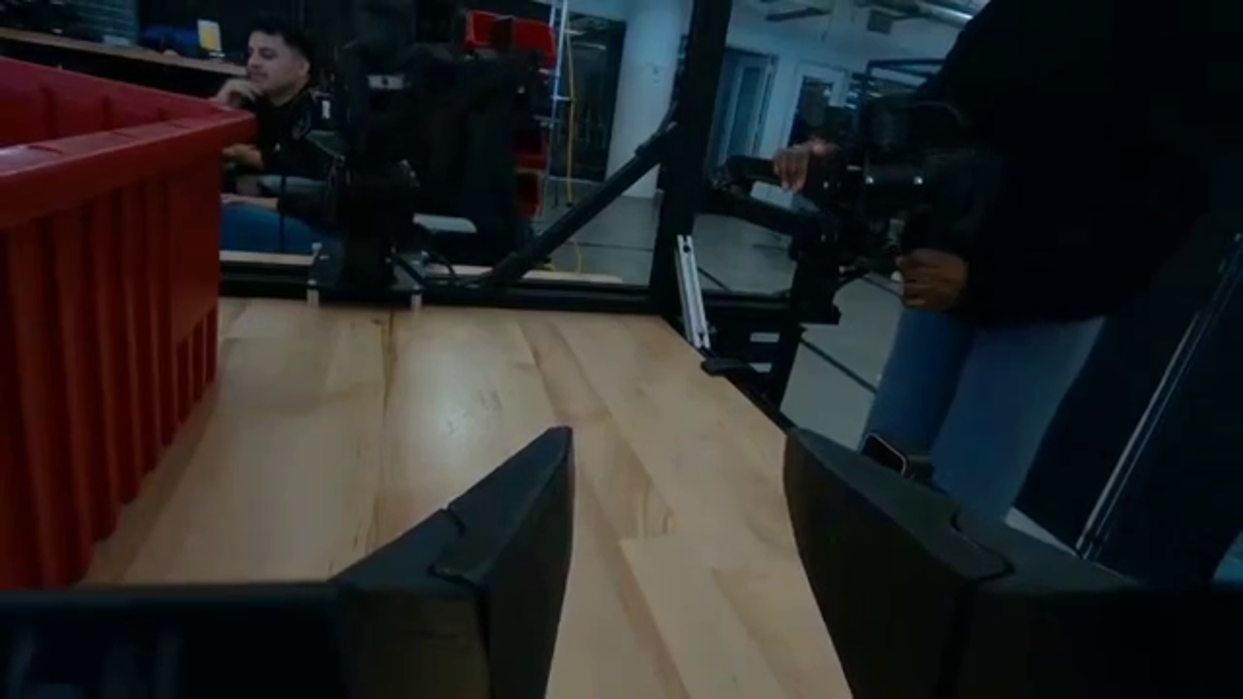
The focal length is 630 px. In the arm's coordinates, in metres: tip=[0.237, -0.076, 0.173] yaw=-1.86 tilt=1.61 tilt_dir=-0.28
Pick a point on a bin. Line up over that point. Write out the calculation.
Bin: pixel (109, 144)
Going straight down, the gripper lands: below the picture
Error right in the picture ≈ -0.223 m
Error up in the picture ≈ 0.163 m
Picture right, in the arm's axes = (cos(yaw), sin(yaw)) = (cos(-1.86), sin(-1.86)) = (-0.285, -0.958)
Picture up, in the arm's axes = (-sin(yaw), cos(yaw)) = (0.958, -0.285)
Move = error right · picture right + error up · picture up = -0.223 · (-0.285, -0.958) + 0.163 · (0.958, -0.285) = (0.220, 0.167) m
New position = tip + move = (0.237, -0.076) + (0.220, 0.167) = (0.457, 0.091) m
Distance to move = √(0.220² + 0.167²) = 0.276 m
Already lined up (within 0.02 m)? 0.276 ≥ 0.02, so no
